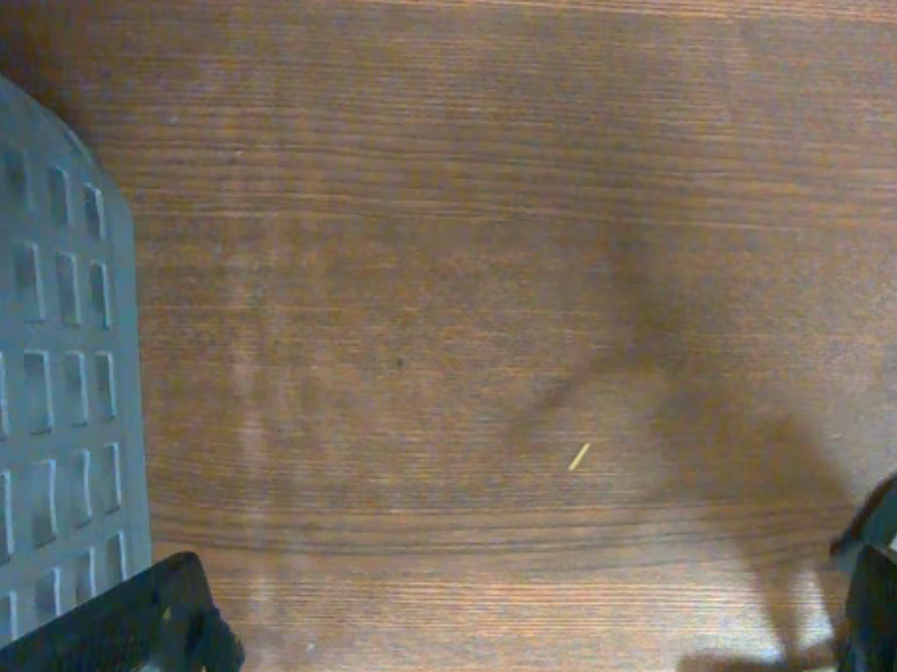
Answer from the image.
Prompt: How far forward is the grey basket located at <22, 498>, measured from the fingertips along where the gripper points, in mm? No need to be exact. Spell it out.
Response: one hundred two millimetres

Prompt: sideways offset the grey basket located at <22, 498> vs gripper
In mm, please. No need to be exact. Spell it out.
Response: left: one hundred seventy-four millimetres

